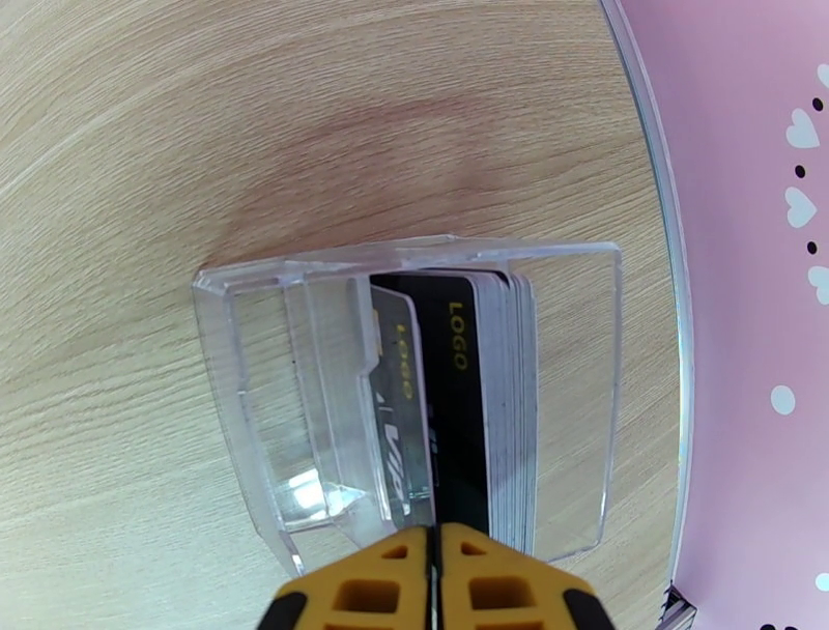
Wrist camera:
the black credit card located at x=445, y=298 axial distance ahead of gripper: 25 millimeters.
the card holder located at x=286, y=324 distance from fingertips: 87 millimeters.
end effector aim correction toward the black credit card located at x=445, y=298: Right by 1 millimeter / up by 48 millimeters.
